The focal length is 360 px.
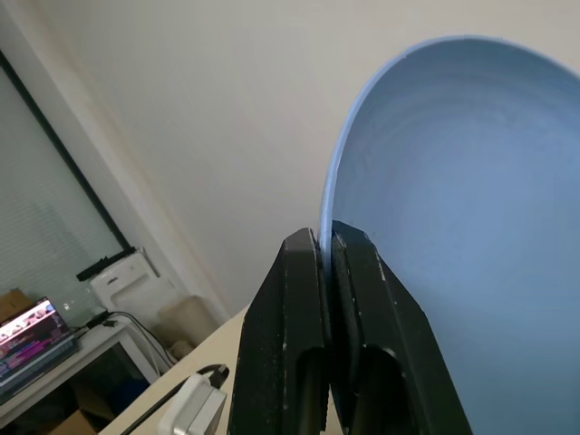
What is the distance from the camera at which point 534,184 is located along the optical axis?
0.150 metres

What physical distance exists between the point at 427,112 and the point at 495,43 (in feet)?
0.128

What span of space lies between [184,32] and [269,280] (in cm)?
97.3

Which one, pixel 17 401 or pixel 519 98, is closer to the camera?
pixel 519 98

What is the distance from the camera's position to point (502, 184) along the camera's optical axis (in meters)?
0.146

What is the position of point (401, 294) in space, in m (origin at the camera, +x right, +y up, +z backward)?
(0.022, -0.015, -0.068)

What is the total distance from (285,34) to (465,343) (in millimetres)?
769

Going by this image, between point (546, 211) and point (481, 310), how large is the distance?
0.057 m

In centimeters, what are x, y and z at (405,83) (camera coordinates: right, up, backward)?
(4.2, 4.6, -12.4)

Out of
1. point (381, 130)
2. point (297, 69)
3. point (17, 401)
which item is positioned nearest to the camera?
point (381, 130)

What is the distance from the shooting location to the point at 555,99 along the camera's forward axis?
0.149m

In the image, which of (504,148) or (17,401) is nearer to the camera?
(504,148)

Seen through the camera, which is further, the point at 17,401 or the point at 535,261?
the point at 17,401

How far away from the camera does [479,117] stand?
14.4 centimetres

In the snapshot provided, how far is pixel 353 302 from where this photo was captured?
65mm

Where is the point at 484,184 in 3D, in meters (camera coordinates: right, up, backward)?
(0.080, 0.013, -0.144)

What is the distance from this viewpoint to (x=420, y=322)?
65 millimetres

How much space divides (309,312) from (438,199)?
3.60 inches

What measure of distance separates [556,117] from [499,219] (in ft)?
0.177

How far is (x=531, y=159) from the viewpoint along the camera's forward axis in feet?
0.497

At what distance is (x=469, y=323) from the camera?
125 millimetres

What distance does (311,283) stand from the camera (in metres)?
0.068

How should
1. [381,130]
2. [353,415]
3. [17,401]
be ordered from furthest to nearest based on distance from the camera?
[17,401]
[381,130]
[353,415]
